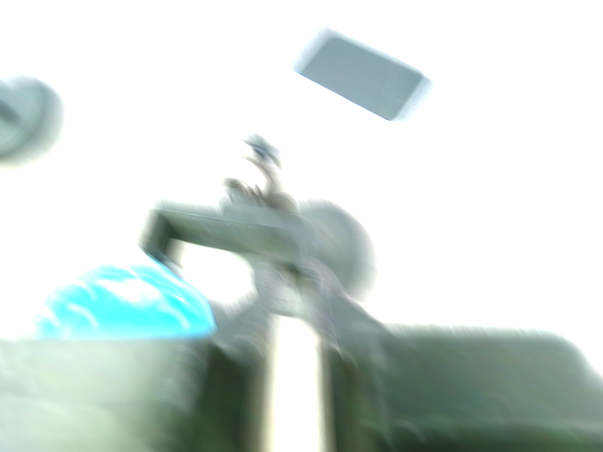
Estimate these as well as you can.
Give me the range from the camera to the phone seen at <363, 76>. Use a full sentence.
In this image, the depth of the phone seen at <363, 76> is roughly 369 mm.
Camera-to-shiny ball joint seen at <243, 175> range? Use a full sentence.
From the viewpoint of this photo, the shiny ball joint seen at <243, 175> is 172 mm away.
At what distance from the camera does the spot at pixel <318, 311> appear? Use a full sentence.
The z-distance from the camera to the spot at pixel <318, 311> is 91 mm.
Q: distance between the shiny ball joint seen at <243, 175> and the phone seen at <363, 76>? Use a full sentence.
From the shiny ball joint seen at <243, 175> to the phone seen at <363, 76> it is 250 mm.
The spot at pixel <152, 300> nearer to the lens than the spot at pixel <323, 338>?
no
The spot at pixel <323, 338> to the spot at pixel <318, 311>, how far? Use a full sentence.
The Euclidean distance from the spot at pixel <323, 338> to the spot at pixel <318, 311> measures 19 mm.
